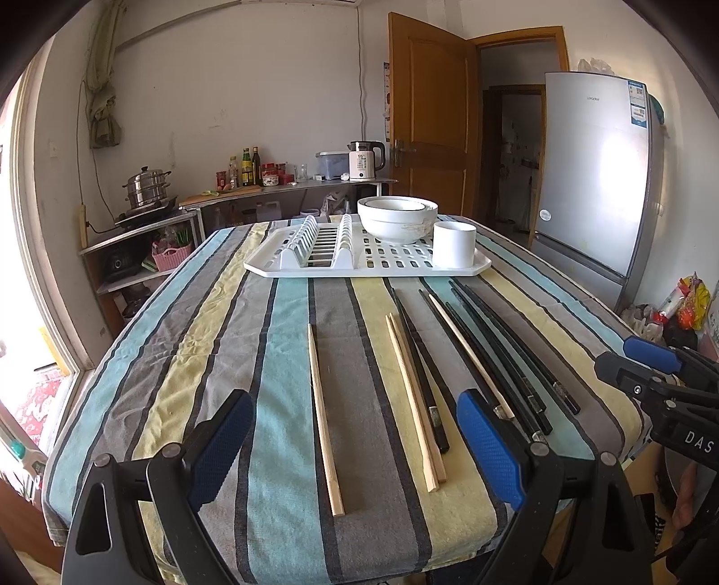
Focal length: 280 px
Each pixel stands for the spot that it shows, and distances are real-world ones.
[INFO] Euclidean distance the point at (143, 432) to the point at (358, 158): 1541 mm
[INFO] the point at (294, 340) range from camera: 272 mm
[INFO] the point at (444, 416) z distance from camera: 193 mm
[INFO] straight-line distance the point at (430, 528) to the point at (294, 340): 209 mm
[INFO] depth order the point at (143, 432) vs the point at (430, 528) - farther: the point at (143, 432)
[INFO] depth separation the point at (198, 332) to the point at (264, 142): 1168 mm
[INFO] distance camera to the point at (358, 158): 1352 mm
[INFO] the point at (264, 142) distance from the point at (444, 416): 1845 mm
